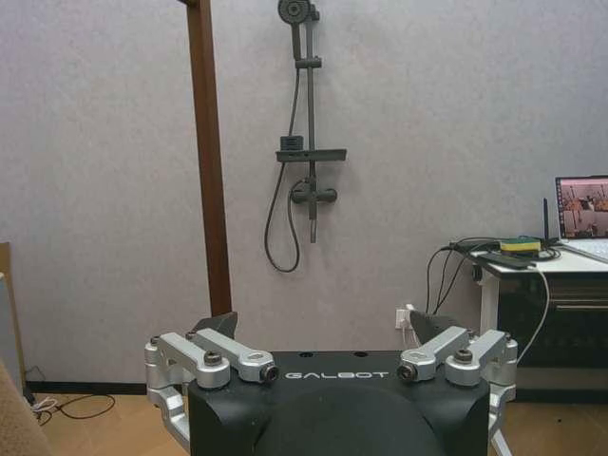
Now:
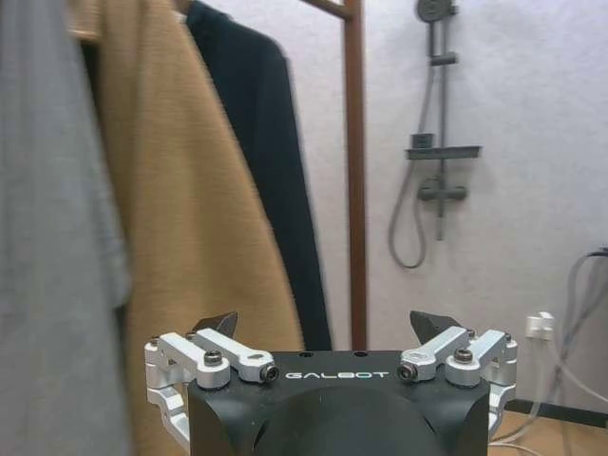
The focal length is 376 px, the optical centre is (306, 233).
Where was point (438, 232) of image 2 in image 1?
[312, 234]
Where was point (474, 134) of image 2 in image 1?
[340, 138]
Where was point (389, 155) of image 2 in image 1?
[261, 157]
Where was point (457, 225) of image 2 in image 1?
[329, 227]
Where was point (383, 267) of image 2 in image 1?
[260, 272]
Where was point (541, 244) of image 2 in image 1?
[403, 242]
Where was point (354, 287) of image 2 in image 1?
[214, 300]
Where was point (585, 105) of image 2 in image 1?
[432, 115]
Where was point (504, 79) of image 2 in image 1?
[365, 86]
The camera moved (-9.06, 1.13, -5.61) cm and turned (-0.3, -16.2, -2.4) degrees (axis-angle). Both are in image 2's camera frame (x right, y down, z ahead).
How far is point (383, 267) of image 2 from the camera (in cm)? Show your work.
Same point in image 1: (260, 272)
Lens distortion: small
With the camera's turn undone = (260, 272) rotated by (0.3, 16.2, 2.4) degrees = (365, 270)
Parallax in x = 365 - 383 = -18 px
Pixels from centre = 365 - 306 = 59 px
Depth = (focal length · move right - pixels from centre · move ahead) / parallax = (376 · (-9.06) - 59 · (-5.61)) / (-18) = (-3406.56 - (-330.99)) / (-18) = -3075.57 / (-18) = 170.9 cm
